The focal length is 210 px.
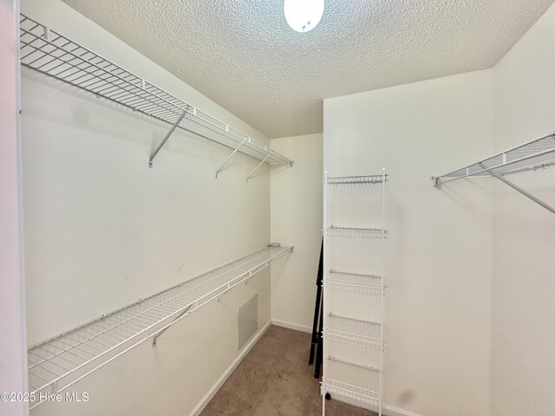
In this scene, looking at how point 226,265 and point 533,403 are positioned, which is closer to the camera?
point 533,403

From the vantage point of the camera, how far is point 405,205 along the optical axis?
5.16ft

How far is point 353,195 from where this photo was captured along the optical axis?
5.65 ft

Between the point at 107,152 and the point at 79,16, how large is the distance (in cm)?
60

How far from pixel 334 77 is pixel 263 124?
3.31ft

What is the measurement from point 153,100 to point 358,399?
2.44m

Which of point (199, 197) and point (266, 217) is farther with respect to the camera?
point (266, 217)

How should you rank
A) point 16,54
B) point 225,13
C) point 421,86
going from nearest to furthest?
point 16,54, point 225,13, point 421,86

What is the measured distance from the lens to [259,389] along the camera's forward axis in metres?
1.82

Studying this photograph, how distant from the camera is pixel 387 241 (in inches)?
63.6

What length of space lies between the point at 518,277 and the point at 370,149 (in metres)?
1.16

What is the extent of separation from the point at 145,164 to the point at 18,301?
2.84 feet

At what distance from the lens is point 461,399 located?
1.44m

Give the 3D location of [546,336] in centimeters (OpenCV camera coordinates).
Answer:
(127, 61, 99)

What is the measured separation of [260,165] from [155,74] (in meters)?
1.37

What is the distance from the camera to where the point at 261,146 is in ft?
6.96

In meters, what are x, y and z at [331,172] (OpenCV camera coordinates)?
(0.46, -0.30, 1.79)

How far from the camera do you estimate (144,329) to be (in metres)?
0.87

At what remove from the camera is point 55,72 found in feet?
2.84

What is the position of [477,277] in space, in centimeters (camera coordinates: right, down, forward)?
(134, 47, 141)

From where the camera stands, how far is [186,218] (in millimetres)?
1513

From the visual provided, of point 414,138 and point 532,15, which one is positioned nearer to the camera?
point 532,15

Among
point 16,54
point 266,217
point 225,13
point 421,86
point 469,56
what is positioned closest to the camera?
point 16,54
